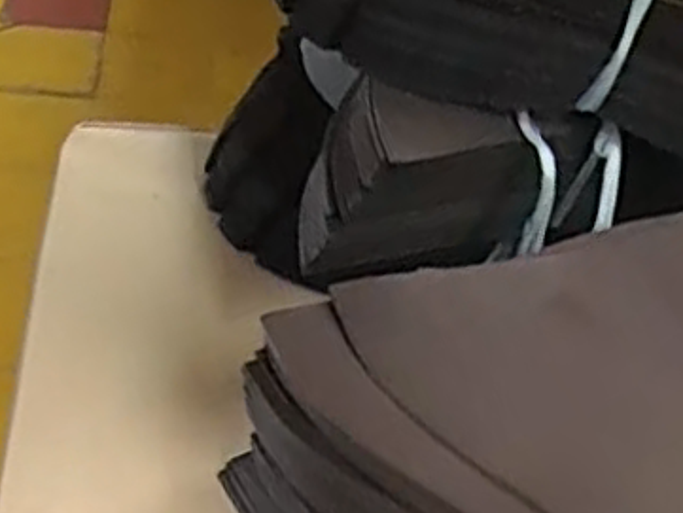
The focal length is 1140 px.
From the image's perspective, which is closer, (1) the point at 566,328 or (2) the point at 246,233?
(1) the point at 566,328

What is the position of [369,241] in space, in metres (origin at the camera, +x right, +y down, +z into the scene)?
(0.012, -0.007, 0.490)

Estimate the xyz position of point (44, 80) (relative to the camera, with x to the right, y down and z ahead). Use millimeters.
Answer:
(-460, -273, 1727)

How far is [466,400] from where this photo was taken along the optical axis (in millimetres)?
407

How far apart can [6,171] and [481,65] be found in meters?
1.25

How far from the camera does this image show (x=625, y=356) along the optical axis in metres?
0.41

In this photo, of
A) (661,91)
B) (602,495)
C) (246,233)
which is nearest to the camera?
(602,495)

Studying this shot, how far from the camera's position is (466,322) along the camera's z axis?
1.360ft

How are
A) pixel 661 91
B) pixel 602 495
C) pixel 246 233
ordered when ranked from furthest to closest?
pixel 246 233 → pixel 661 91 → pixel 602 495

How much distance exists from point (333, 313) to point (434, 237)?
0.10 metres

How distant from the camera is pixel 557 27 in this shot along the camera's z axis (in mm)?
449

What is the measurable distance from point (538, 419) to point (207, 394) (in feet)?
0.56

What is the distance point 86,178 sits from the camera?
60.3 cm

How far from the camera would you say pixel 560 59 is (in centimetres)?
45.4

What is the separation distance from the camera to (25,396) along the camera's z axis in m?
0.50

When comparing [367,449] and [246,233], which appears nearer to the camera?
[367,449]

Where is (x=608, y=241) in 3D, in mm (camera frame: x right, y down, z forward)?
(99, -6, 431)

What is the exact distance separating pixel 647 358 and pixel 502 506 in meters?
0.07

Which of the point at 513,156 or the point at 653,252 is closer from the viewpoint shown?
the point at 653,252

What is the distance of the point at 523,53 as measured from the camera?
45.8cm

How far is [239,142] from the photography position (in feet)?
1.91

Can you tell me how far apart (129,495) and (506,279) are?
7.15 inches

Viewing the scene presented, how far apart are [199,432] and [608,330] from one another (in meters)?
0.19
